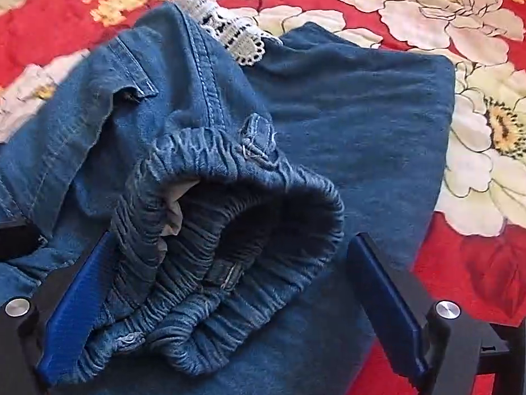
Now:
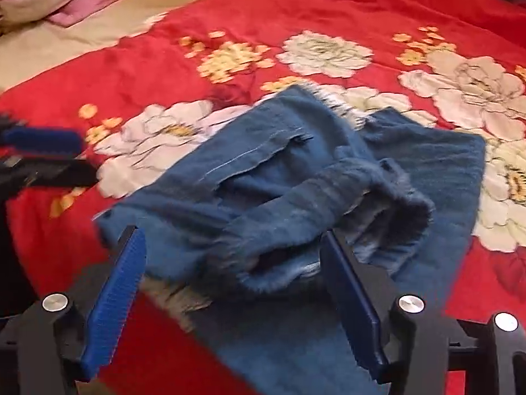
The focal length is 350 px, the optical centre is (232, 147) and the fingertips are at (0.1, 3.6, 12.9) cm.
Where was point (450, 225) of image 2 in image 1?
[395, 203]
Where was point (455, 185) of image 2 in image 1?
[405, 135]
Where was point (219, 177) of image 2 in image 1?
[36, 163]
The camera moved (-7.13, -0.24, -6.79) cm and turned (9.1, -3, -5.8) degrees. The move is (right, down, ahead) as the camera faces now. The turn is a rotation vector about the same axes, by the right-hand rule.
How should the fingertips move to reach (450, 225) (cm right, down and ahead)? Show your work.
In image 1: (395, 203)
Lens distortion: too large to triangulate
Depth by eye ≈ 18.1 cm
Right of the camera ≈ 13.4 cm
Down from the camera ≈ 4.8 cm
From the fingertips = (right, down, depth) - fingertips = (13.4, 4.8, 18.1) - (0.1, 3.6, 12.9) = (13.3, 1.2, 5.2) cm
Between the fingers? no
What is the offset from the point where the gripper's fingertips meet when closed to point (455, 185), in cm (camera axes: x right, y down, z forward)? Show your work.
In image 1: (405, 135)
Lens distortion: too large to triangulate
Depth by eye ≈ 20.2 cm
Right of the camera ≈ 15.1 cm
Down from the camera ≈ 2.6 cm
From the fingertips = (right, down, depth) - fingertips = (15.1, 2.6, 20.2) - (0.1, 3.6, 12.9) = (15.0, -1.0, 7.3) cm
Between the fingers? no
